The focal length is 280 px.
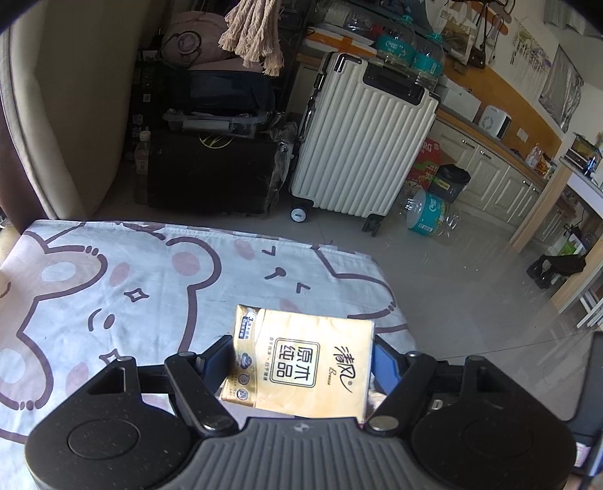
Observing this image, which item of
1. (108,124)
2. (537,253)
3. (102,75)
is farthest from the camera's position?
(537,253)

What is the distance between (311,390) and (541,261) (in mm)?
1857

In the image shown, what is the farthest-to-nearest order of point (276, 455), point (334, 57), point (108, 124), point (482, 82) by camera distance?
point (482, 82), point (334, 57), point (108, 124), point (276, 455)

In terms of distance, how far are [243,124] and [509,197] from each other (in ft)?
5.96

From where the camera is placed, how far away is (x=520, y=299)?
3.414 ft

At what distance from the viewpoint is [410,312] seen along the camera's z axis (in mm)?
742

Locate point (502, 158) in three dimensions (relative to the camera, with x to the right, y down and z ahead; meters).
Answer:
(1.232, -0.718, 1.281)

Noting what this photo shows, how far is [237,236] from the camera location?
1.522ft

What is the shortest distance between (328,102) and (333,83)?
0.192ft

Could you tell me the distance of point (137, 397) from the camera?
0.212 feet

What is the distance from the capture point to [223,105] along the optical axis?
670 millimetres

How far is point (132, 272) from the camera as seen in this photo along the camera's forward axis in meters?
0.36

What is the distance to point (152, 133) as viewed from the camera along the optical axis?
593mm

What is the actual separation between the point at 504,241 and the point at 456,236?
2.181ft

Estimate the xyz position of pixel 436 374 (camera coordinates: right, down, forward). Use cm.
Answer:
(4.7, 3.4, 8.5)

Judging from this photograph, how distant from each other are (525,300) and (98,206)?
5.751 ft

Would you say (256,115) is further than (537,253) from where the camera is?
No

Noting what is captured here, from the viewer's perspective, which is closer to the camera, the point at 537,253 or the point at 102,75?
the point at 102,75

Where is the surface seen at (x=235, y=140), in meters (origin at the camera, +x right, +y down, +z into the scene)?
(-0.168, -0.350, 0.654)

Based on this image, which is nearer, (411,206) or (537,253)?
(411,206)

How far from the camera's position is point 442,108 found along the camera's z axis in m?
1.06

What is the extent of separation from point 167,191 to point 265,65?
512 millimetres

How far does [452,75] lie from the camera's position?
135.4 centimetres
